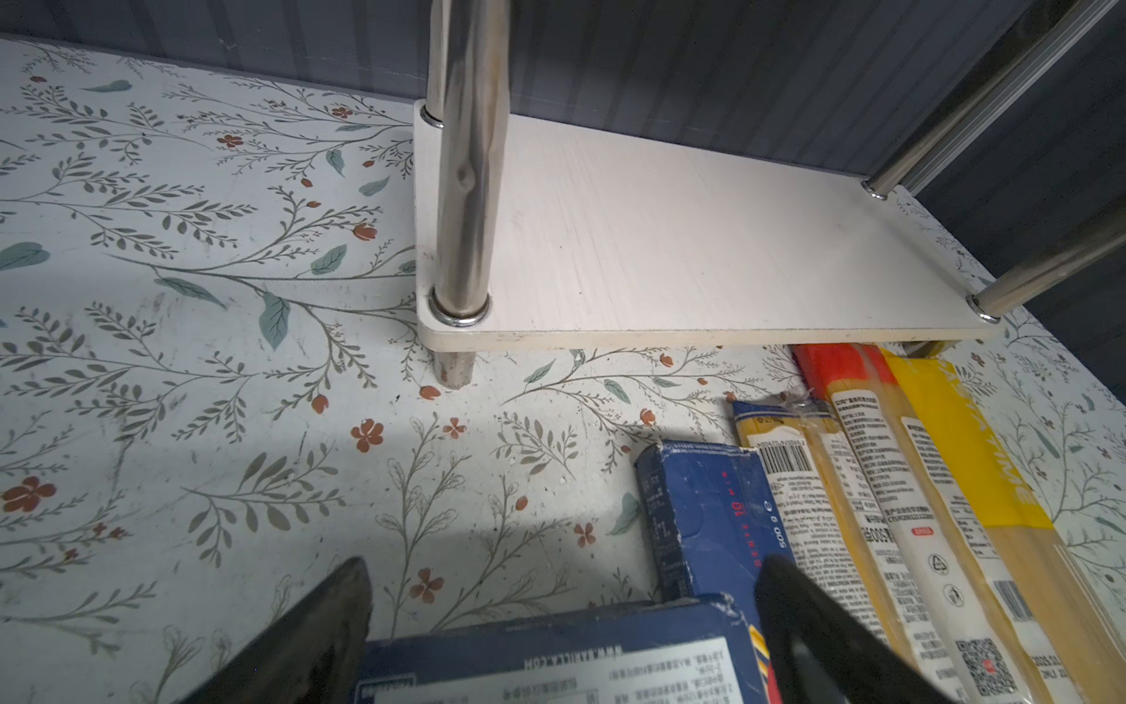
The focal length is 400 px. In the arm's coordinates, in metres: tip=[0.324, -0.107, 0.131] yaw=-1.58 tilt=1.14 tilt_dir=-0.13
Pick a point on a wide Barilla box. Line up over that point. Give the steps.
Wide Barilla box: pixel (717, 529)
Going straight down, the gripper lands at: (495, 629)
Error right in the image ≈ 0.105 m
Error up in the image ≈ 0.039 m
Image right, in the arm's axes = (cos(yaw), sin(yaw)) = (cos(-1.58), sin(-1.58)) = (-0.009, -1.000)
Image up, in the arm's axes = (-sin(yaw), cos(yaw)) = (1.000, -0.009)
Move = error right · image right + error up · image up = 0.105 · (-0.009, -1.000) + 0.039 · (1.000, -0.009) = (0.038, -0.105) m
Goal = tip + move = (0.324, -0.107) + (0.038, -0.105) = (0.362, -0.212) m
Length of the move = √(0.038² + (-0.105)²) = 0.112 m
Lined up to begin with (within 0.02 m)? 0.112 ≥ 0.02, so no
